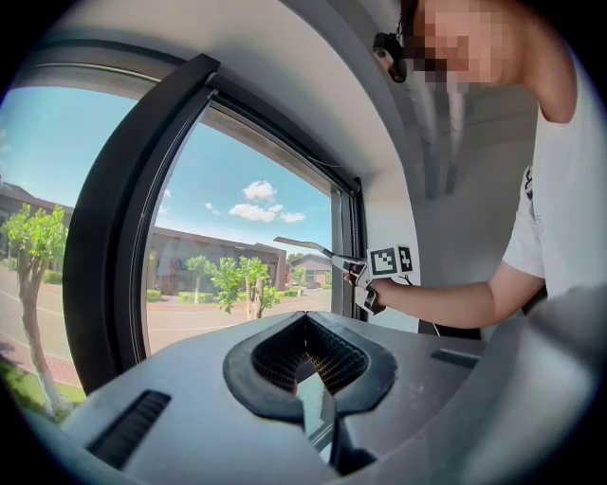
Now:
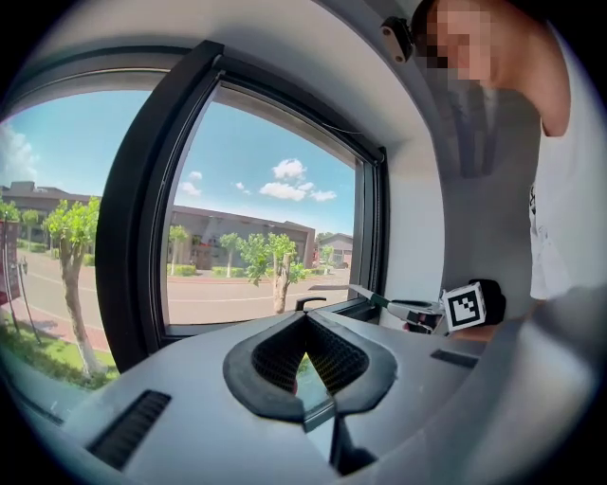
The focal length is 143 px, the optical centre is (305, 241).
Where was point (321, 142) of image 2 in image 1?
[303, 174]
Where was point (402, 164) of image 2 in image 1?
[376, 193]
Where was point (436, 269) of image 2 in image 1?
hidden
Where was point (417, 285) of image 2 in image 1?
hidden
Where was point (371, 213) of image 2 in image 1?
[350, 241]
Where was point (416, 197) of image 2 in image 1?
[391, 225]
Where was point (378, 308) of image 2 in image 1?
hidden
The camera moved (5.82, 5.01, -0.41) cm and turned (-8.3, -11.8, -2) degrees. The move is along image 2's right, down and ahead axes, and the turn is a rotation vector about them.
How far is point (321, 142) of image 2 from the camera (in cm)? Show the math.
Match in image 1: (303, 174)
Lens distortion: too large to triangulate
Estimated depth ≈ 57.8 cm
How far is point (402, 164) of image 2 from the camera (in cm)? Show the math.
Match in image 1: (376, 193)
Lens distortion: too large to triangulate
Estimated depth ≈ 61.0 cm
